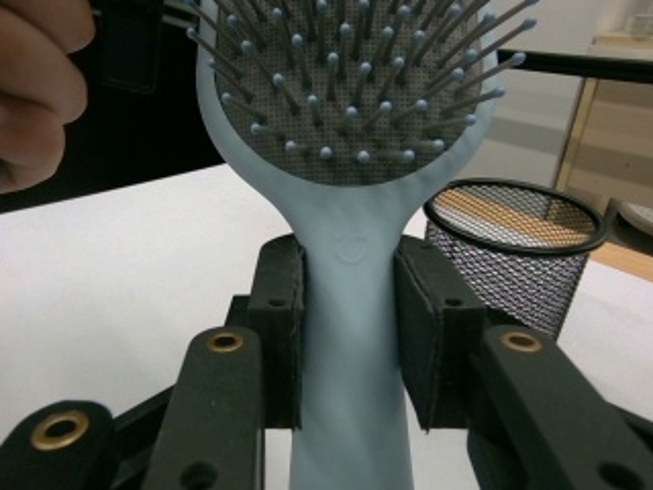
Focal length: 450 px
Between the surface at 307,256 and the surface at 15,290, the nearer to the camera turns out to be the surface at 307,256.
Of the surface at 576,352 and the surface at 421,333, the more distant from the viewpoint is the surface at 576,352.
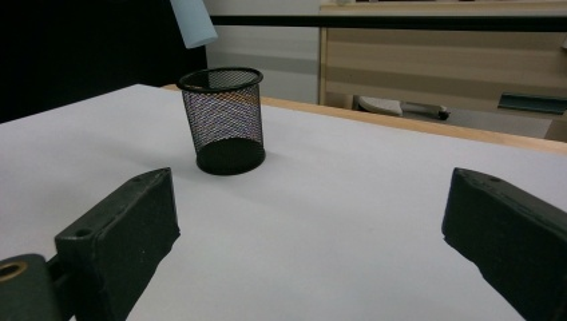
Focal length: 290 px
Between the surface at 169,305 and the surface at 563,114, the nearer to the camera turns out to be the surface at 169,305.
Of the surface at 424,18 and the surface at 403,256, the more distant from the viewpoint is the surface at 424,18.
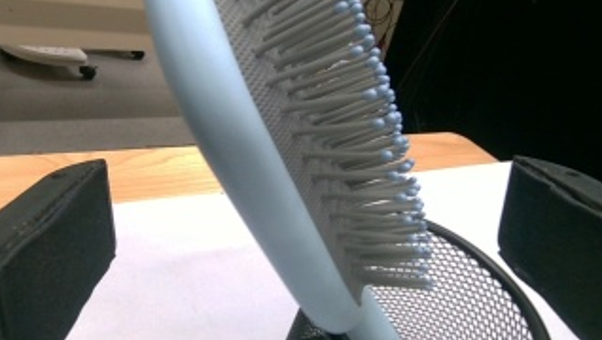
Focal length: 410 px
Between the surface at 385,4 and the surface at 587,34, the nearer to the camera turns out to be the surface at 587,34.
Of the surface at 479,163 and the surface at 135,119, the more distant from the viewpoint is the surface at 135,119.
